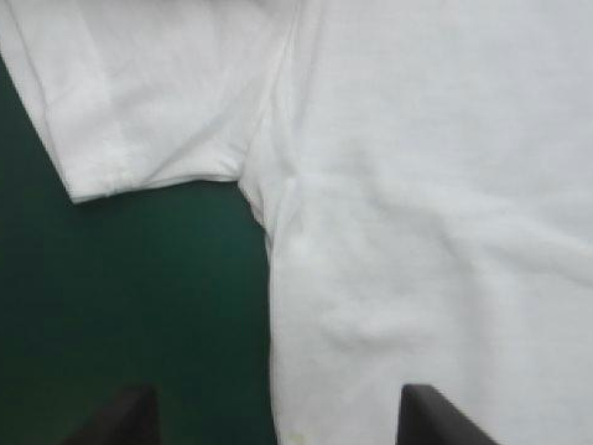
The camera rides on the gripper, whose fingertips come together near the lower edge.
Prompt: Left/right offset of the short sleeve at pixel (144, 99) with respect to the end effector? No need to be exact. Reply in plain English.
Response: 0.05 m to the left, approximately.

Prompt: What forward distance along the gripper's axis separates the fingertips from the short sleeve at pixel (144, 99)? No need to be exact. Reply in plain English.
Response: 0.14 m in the pointing direction.

